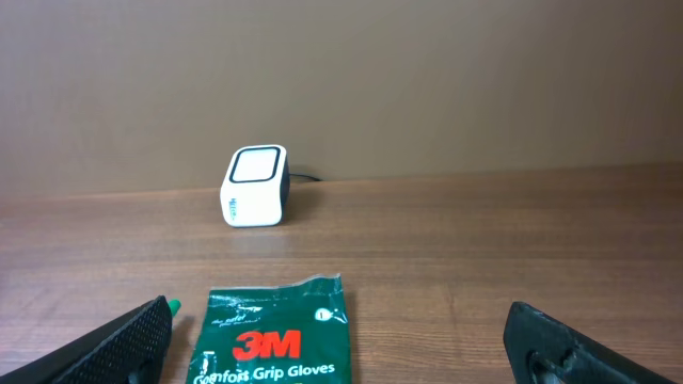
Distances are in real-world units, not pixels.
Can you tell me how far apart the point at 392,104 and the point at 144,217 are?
18.07 inches

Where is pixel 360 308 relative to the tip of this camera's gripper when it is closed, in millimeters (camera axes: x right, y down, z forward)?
(22, 84, 253)

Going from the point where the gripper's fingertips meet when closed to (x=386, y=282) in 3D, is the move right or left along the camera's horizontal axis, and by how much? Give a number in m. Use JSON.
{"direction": "right", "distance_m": 0.053}

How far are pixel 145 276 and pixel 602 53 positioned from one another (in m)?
0.72

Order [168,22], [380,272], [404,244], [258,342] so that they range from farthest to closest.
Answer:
[168,22]
[404,244]
[380,272]
[258,342]

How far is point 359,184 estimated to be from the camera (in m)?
0.62

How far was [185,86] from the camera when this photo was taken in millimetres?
592

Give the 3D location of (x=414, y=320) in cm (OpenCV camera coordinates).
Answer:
(7.2, 12.3, 32.7)

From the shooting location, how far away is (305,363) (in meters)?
0.28

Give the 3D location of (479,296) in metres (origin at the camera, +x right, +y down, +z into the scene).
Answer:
(0.142, 0.106, 0.348)

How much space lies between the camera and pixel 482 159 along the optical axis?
0.61m

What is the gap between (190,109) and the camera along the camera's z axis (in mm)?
609

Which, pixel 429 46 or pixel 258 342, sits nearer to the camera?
pixel 258 342

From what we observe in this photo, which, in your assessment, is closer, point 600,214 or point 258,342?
point 258,342

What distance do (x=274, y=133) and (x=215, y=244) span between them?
0.23 meters

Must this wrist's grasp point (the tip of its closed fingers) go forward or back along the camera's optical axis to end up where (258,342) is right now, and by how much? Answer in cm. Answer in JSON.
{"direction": "forward", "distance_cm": 20.5}

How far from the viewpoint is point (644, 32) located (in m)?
0.50

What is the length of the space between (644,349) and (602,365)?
309mm

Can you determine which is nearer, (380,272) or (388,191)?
(380,272)

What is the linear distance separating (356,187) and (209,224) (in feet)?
0.82

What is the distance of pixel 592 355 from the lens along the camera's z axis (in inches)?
2.54

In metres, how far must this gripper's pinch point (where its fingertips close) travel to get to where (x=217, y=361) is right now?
0.24

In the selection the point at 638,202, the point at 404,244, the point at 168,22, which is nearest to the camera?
the point at 404,244

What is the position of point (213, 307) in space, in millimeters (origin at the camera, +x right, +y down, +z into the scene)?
(-124, 117, 343)

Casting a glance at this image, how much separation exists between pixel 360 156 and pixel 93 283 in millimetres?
434

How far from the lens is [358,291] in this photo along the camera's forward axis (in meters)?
0.37

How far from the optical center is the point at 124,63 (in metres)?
0.58
